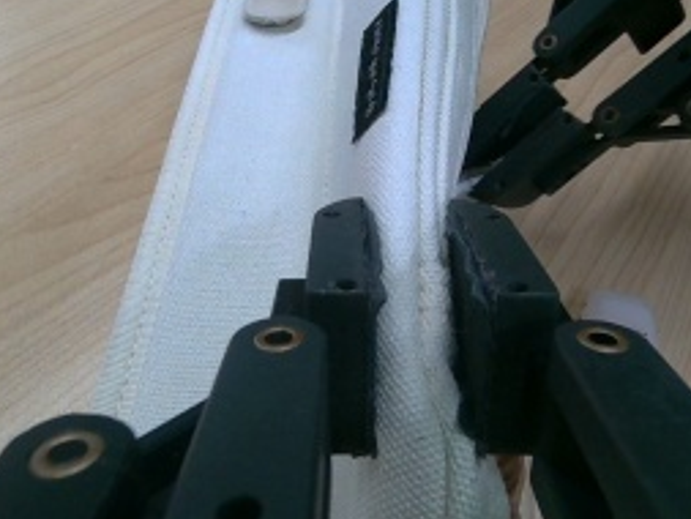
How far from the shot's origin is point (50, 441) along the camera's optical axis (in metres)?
0.062

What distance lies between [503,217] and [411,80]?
0.173 feet

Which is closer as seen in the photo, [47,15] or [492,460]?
[492,460]

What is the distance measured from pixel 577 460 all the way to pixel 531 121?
0.459ft

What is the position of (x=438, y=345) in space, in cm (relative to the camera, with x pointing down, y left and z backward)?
(1.4, -1.5, -9.7)

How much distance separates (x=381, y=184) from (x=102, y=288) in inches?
4.14

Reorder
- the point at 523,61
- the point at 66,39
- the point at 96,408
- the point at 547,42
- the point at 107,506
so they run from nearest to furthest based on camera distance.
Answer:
1. the point at 107,506
2. the point at 96,408
3. the point at 547,42
4. the point at 66,39
5. the point at 523,61

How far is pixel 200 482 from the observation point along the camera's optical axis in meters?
0.055

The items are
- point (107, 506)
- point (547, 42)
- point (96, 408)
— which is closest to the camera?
point (107, 506)

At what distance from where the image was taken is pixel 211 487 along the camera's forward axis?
0.179 feet

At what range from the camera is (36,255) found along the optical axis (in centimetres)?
18.7

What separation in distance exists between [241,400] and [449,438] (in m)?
0.037

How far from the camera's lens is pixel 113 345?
171 millimetres

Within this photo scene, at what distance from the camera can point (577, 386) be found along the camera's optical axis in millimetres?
68

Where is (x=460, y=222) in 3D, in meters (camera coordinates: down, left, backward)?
(-0.007, -0.021, -0.105)

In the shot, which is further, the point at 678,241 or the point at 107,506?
the point at 678,241

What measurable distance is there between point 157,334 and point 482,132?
0.120 metres

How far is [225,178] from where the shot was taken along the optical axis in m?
0.196

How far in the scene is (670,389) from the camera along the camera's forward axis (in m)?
0.065

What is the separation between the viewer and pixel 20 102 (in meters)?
0.217

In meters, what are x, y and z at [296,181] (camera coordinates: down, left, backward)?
(-0.025, 0.016, -0.191)

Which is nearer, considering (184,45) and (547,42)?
(547,42)
